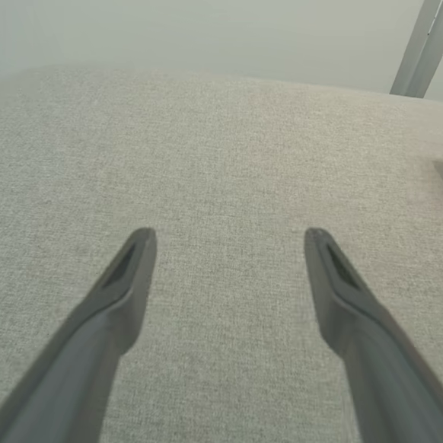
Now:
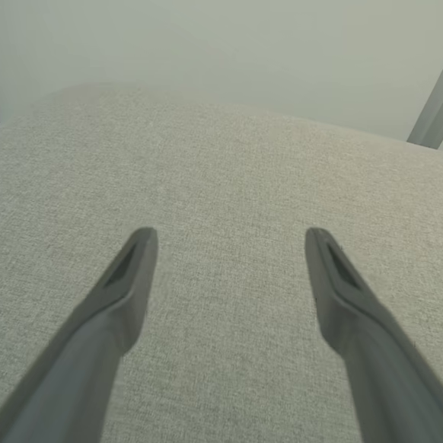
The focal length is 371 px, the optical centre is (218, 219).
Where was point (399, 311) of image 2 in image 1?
[376, 282]
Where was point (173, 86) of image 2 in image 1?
[136, 63]
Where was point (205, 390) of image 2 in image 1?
[146, 401]
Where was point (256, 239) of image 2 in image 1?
[209, 217]
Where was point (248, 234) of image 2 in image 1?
[200, 213]
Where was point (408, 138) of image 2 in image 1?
[390, 91]
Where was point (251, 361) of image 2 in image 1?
[201, 361]
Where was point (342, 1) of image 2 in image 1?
out of view
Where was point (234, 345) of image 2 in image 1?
[181, 344]
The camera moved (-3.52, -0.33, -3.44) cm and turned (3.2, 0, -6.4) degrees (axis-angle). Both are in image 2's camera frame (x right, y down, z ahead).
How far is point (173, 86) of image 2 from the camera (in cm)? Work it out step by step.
Match in image 1: (136, 63)
Lens distortion: small
Without the rotation = (136, 63) rotated by (-3.2, 0, 6.4) degrees = (154, 79)
Shift in x = 154 − 173 = -19 px
Pixels from centre = 154 − 218 = -64 px
Depth = (focal length × move right − pixels from centre × move ahead) / shift = (371 × (-3.52) − (-64) × (-3.44)) / (-19) = (-1305.92 − 220.16) / (-19) = -1526.08 / (-19) = 80.3 cm
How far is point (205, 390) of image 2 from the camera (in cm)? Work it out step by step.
Match in image 1: (146, 401)
Lens distortion: small
Without the rotation = (146, 401) rotated by (-3.2, 0, 6.4) degrees = (122, 418)
Shift in x = 122 − 205 = -83 px
Pixels from centre = 122 − 218 = -96 px
Depth = (focal length × move right − pixels from centre × move ahead) / shift = (371 × (-3.52) − (-96) × (-3.44)) / (-83) = (-1305.92 − 330.24) / (-83) = -1636.16 / (-83) = 19.7 cm
